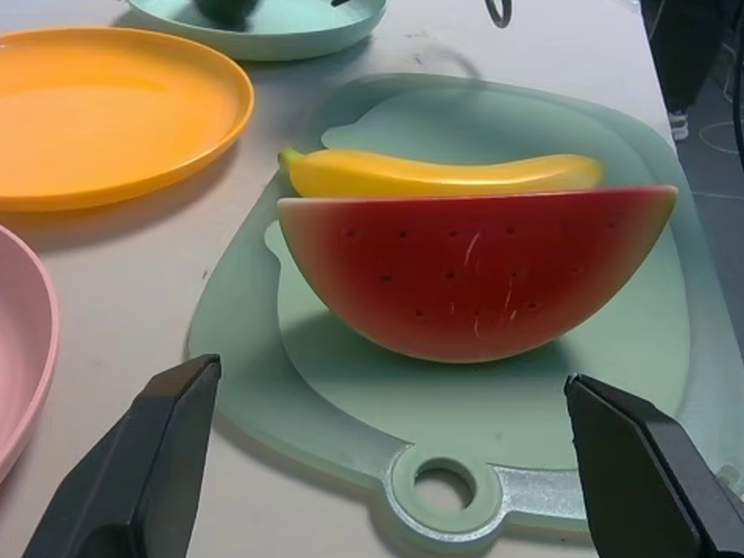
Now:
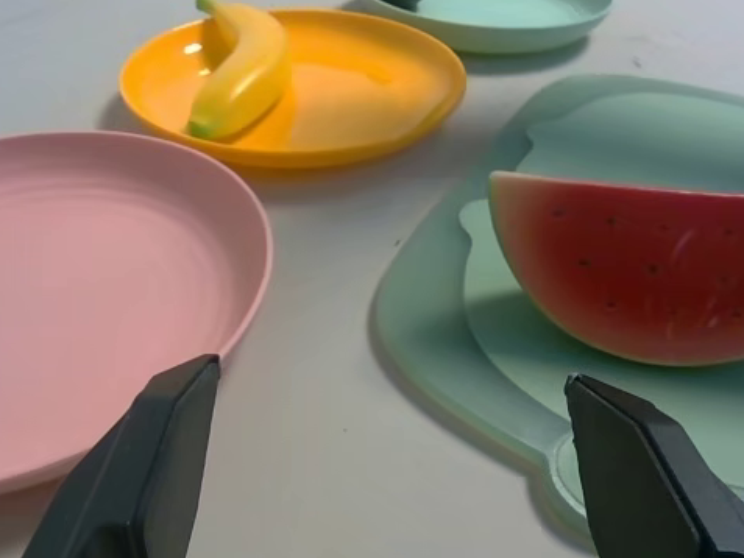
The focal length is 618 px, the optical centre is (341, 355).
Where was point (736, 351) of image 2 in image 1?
[538, 338]
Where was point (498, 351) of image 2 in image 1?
[319, 377]
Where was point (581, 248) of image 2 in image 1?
[379, 264]
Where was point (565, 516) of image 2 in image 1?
[412, 539]
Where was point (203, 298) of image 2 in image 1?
out of view
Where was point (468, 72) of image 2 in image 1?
[253, 82]
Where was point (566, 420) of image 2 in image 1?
[396, 436]
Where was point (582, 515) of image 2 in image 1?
[428, 535]
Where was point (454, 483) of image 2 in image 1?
[294, 529]
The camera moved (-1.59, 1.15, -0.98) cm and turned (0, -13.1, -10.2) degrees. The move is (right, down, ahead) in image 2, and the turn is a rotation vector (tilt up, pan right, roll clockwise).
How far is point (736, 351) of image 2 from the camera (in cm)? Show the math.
In image 1: (538, 338)
Lens distortion: small
With the camera's turn undone = (538, 338) rotated by (0, 13.1, 10.2) degrees = (708, 389)
Disparity in y = 389 - 351 = 38 px
Pixels from centre = 389 - 355 = 34 px
Depth = (focal length * move down - pixels from centre * move ahead) / disparity = (618 * 1.15 - 34 * (-0.98)) / 38 = (710.7 - (-33.32)) / 38 = 744.02 / 38 = 19.6 cm
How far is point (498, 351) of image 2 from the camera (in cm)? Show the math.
In image 1: (319, 377)
Lens distortion: small
With the camera's turn undone = (319, 377) rotated by (0, 13.1, 10.2) degrees = (457, 386)
Disparity in x = 457 - 498 = -41 px
Pixels from centre = 457 - 341 = 116 px
Depth = (focal length * move right - pixels from centre * move ahead) / disparity = (618 * (-1.59) - 116 * (-0.98)) / (-41) = (-982.62 - (-113.68)) / (-41) = -868.94 / (-41) = 21.2 cm
